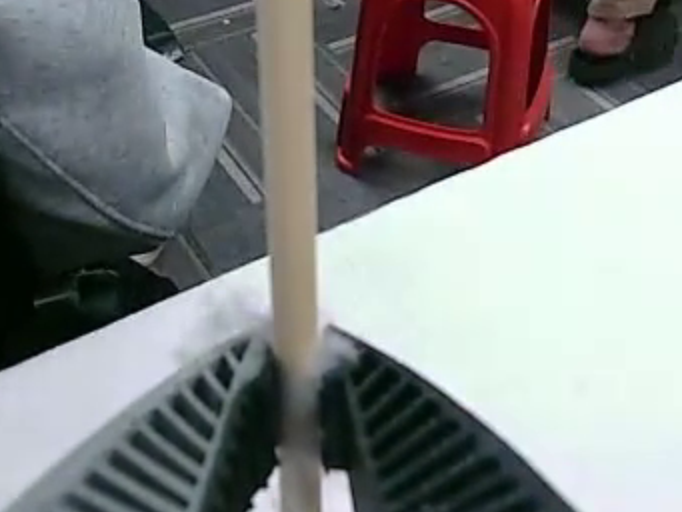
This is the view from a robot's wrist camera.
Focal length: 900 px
viewer distance to pixel [613, 47] ... 1.67 m
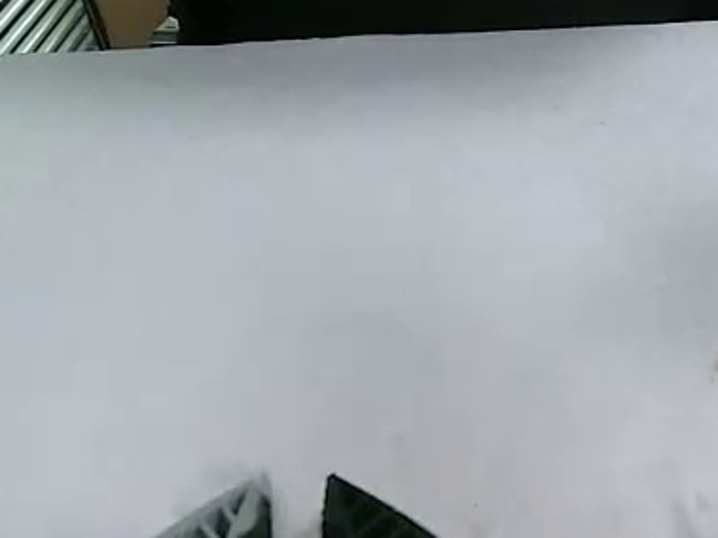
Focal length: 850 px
viewer distance to pixel [584, 485] ... 0.24 m
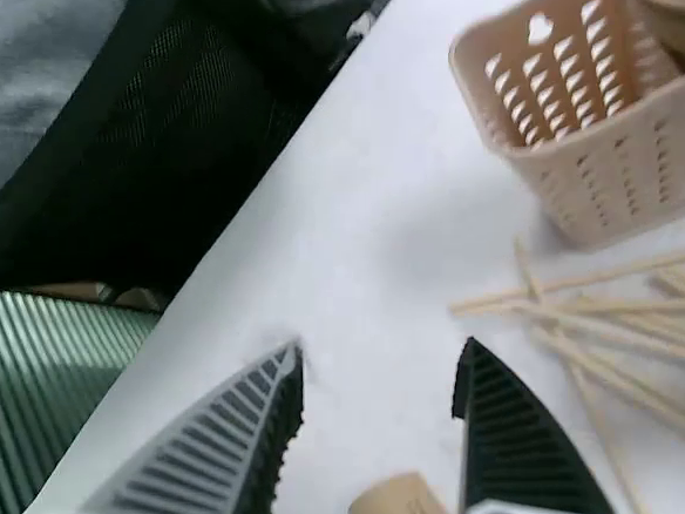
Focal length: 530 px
viewer distance to the dark chair near [134, 130] ... 0.46 m
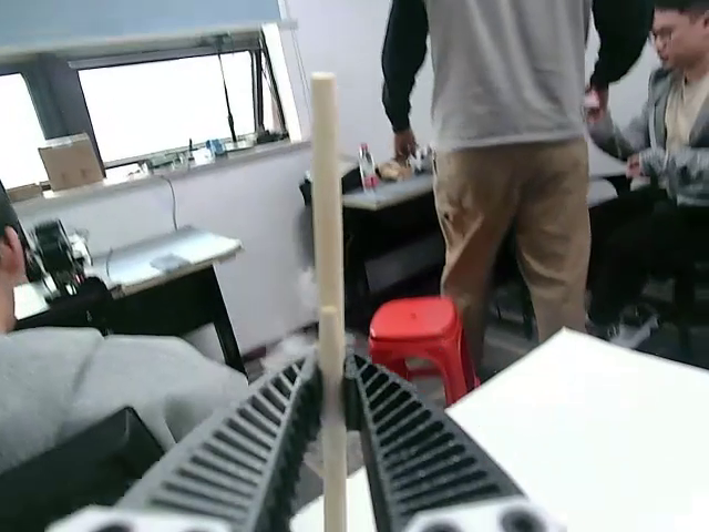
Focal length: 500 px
viewer distance to pixel [297, 169] ... 2.28 m
